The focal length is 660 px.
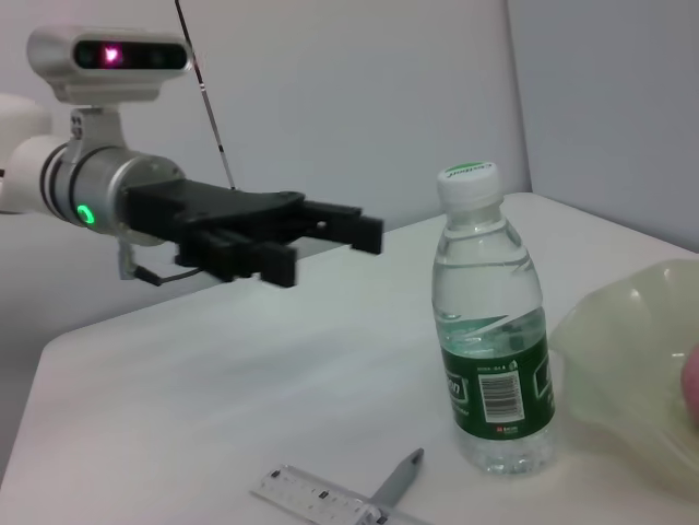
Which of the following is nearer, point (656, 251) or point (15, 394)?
point (656, 251)

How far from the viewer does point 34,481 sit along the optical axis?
0.482 m

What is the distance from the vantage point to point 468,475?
392 mm

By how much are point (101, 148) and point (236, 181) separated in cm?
37.2

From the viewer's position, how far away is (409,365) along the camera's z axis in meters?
0.518

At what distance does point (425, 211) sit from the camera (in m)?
0.834

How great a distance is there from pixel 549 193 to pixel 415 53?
229mm

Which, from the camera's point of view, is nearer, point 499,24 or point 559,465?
point 559,465

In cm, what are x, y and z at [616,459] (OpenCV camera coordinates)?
(14.7, 11.1, 37.8)

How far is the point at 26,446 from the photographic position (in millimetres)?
529

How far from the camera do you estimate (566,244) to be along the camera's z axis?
66.6 cm

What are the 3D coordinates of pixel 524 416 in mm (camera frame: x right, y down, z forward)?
(92, 83, 363)

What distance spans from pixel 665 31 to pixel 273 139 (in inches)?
16.20

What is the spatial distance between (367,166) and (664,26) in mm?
352

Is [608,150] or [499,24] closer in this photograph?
[608,150]

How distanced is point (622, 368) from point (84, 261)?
56.5 centimetres

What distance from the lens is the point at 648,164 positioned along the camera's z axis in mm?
623

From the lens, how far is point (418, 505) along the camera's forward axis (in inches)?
14.86

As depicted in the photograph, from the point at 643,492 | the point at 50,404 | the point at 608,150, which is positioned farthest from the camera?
the point at 608,150

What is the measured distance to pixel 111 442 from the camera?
0.508m

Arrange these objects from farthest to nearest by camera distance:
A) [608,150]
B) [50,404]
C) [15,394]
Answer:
[15,394] > [608,150] > [50,404]

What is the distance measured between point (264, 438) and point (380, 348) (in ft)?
0.427

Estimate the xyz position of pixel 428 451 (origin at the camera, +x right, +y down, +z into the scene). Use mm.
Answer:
(45, 118, 420)
